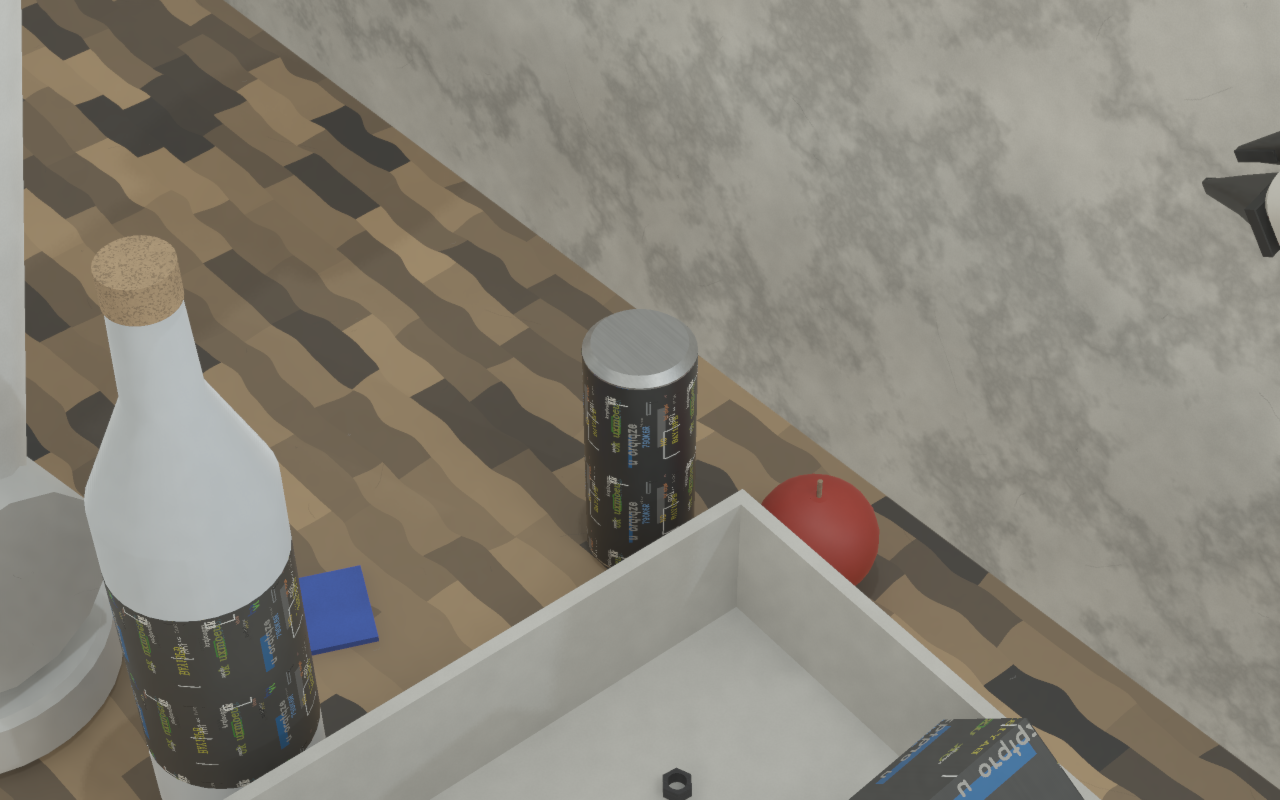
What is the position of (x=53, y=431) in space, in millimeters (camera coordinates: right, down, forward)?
(-307, 16, 1124)

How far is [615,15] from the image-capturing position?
1.437 metres

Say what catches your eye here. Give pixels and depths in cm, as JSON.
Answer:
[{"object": "tile", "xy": [337, 610], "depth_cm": 103.1}, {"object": "nut", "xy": [680, 778], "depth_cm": 95.7}]

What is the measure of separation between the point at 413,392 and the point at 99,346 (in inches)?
7.00

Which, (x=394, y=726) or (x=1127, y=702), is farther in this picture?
(x=1127, y=702)

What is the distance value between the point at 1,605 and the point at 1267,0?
2.100ft

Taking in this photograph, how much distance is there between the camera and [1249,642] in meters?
1.244

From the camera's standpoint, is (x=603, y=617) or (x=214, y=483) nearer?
(x=214, y=483)

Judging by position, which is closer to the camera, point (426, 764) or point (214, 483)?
point (214, 483)

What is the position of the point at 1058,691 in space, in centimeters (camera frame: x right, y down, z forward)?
(19.5, 13.6, 99.9)

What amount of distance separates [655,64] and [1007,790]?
75.1 cm

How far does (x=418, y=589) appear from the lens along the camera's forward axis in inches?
41.13

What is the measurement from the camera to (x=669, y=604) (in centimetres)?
99.1

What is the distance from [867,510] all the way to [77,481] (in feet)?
1.325

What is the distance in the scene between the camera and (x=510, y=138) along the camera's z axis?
162.3cm

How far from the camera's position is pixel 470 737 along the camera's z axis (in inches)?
37.22

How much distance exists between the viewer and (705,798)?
0.953m

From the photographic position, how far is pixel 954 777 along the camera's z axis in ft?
2.562
